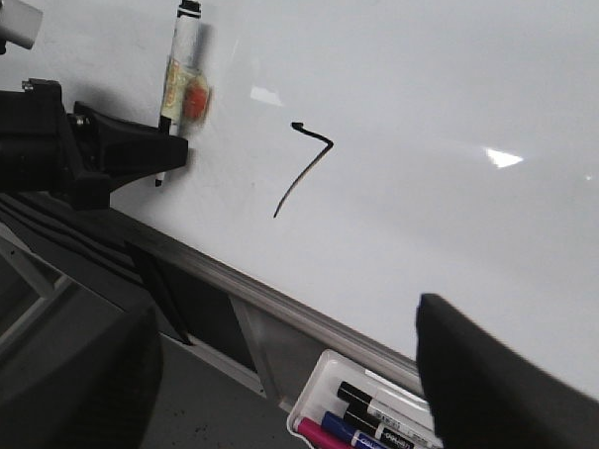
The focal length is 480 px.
> Pulling the whiteboard @ (450,87) toward the side edge of the photo it's farthest from: right or left?
[a] left
[b] right
a
> To keep the part of the whiteboard @ (450,87) in view, which half of the photo should you cover, the right or left?
[a] left
[b] right
a
